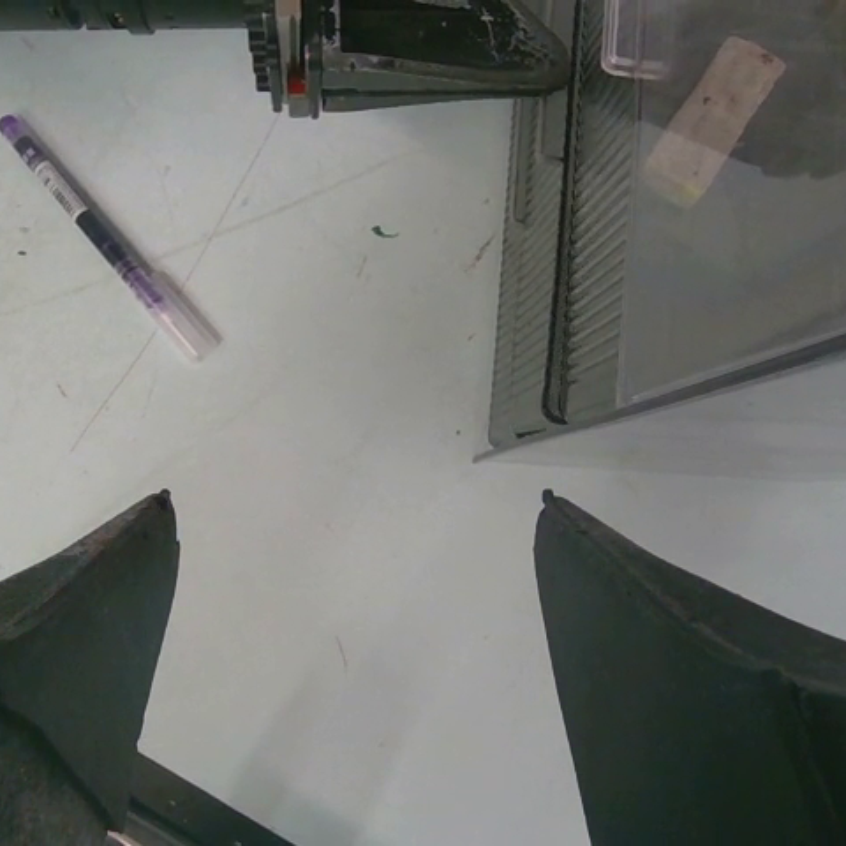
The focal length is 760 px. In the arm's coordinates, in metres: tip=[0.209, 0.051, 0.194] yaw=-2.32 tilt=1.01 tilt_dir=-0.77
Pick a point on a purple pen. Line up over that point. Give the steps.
Purple pen: pixel (155, 291)
Where the gripper would land: (340, 510)
Gap right in the image ≈ -0.083 m
Gap up in the image ≈ 0.096 m
Image right, in the arm's axes = (cos(yaw), sin(yaw)) = (cos(-2.32), sin(-2.32)) = (-0.681, -0.732)
Image up, in the arm's axes = (-sin(yaw), cos(yaw)) = (0.732, -0.681)
Move = gap right × image right + gap up × image up = -0.083 × (-0.681, -0.732) + 0.096 × (0.732, -0.681) = (0.127, -0.005) m
Target = tip + move = (0.209, 0.051) + (0.127, -0.005) = (0.336, 0.046) m
Length of the move = √(0.127² + (-0.005)²) = 0.127 m
Lined up before moving (within 0.02 m)? 0.127 ≥ 0.02, so no
